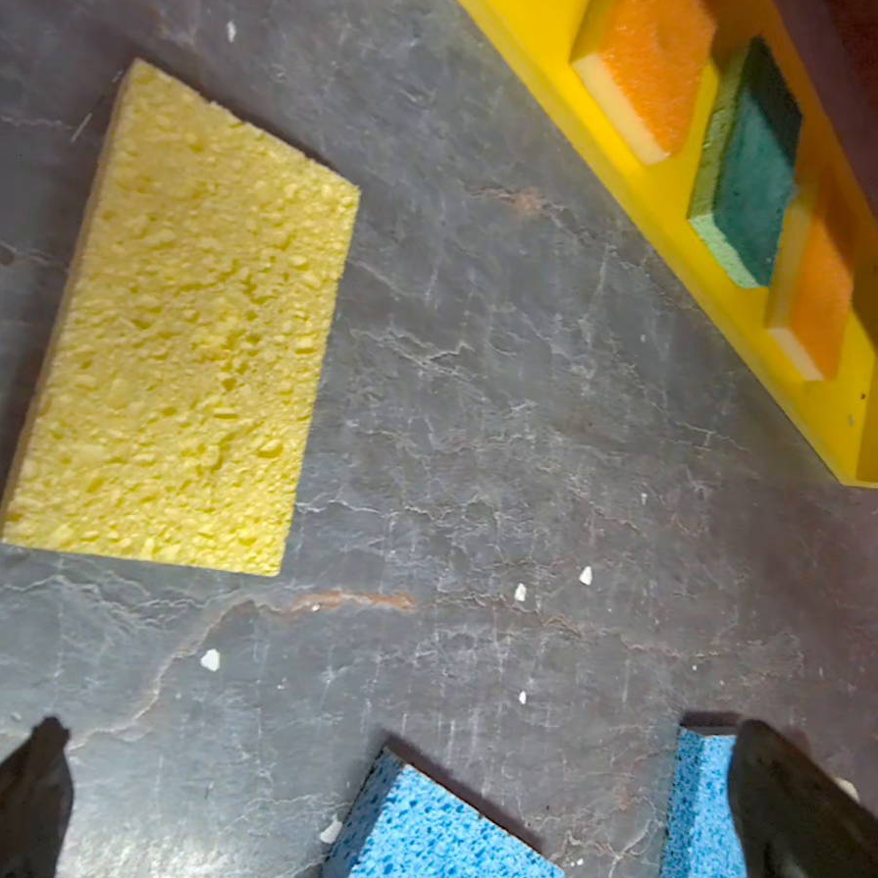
<question>Teleop here, how wide is the big holey yellow sponge at <175, 399> so I can set the jaws?
(A) 6.1 inches
(B) 2.9 inches</question>
<answer>(B)</answer>
<question>For the log: distance between the big holey yellow sponge at <175, 399> and the orange sponge at <645, 35>?
(A) 49.2 inches
(B) 29.0 inches
(C) 17.1 inches
(D) 10.1 inches</question>
<answer>(D)</answer>
<question>Next: overall length of the big holey yellow sponge at <175, 399>.
(A) 1.6 inches
(B) 2.7 inches
(C) 4.7 inches
(D) 0.9 inches</question>
<answer>(C)</answer>
